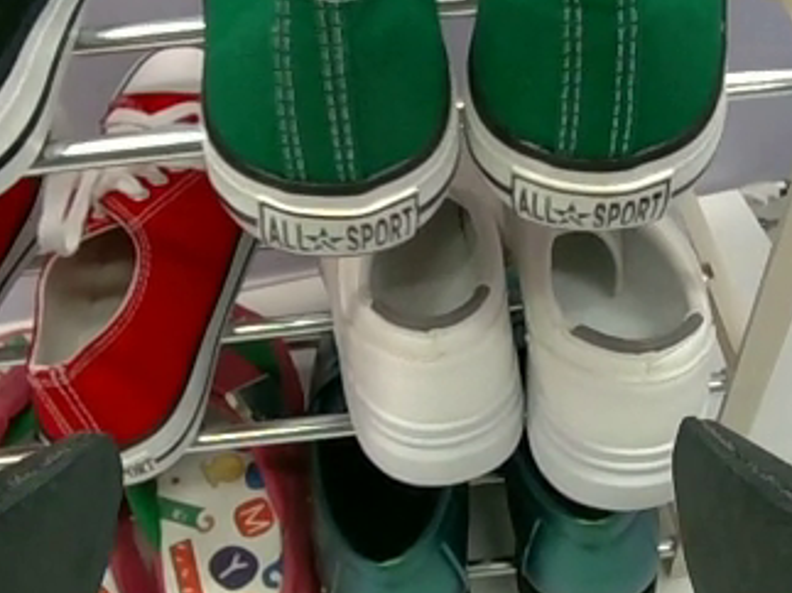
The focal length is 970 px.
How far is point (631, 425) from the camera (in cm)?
34.0
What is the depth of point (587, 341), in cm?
32.9
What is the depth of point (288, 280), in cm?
68.6
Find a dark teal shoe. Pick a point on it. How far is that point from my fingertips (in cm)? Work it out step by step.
Where the fingertips would meet: at (392, 448), depth ≈ 14.9 cm
Dark teal shoe: at (582, 559), depth ≈ 44.9 cm
Ahead = object depth − fingertip depth = 44.9 − 14.9 = 30.0 cm
Right of the fingertips ≈ 7.7 cm
Down from the fingertips ≈ 9.1 cm
Straight-line distance = √(ahead² + right² + down²) = √(30.0² + 7.7² + 9.1²) = 32.3 cm
